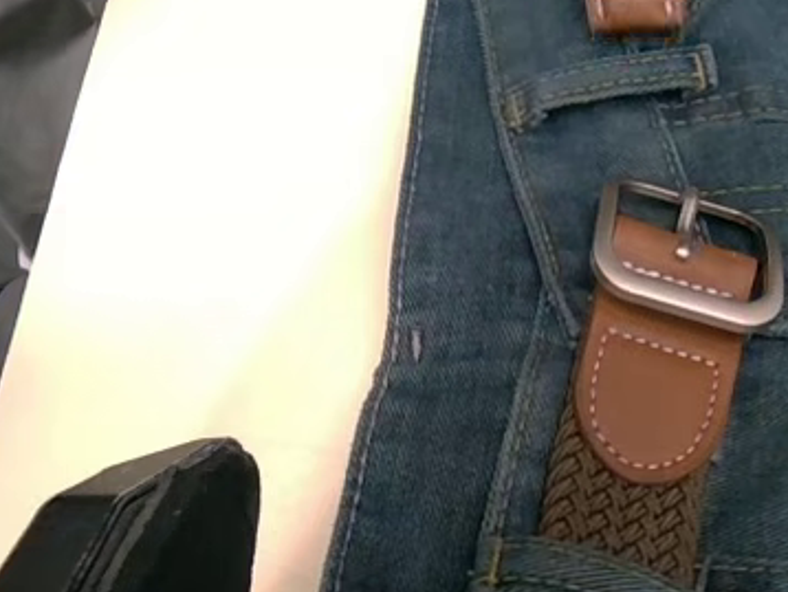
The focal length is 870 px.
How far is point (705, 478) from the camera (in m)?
0.158
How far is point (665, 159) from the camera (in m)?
0.203
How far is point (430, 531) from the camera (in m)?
0.168
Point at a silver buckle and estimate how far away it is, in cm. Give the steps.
Position in the image: (652, 291)
Opposite edges: (597, 229), (782, 278)
Size in pixels = sqrt((782 - 597)**2 + (278 - 229)**2) = 191 px
Real size ~ 4.0 cm
Depth = focal length * real size / size in pixels = 870 * 4.0 / 191 = 18.2 cm
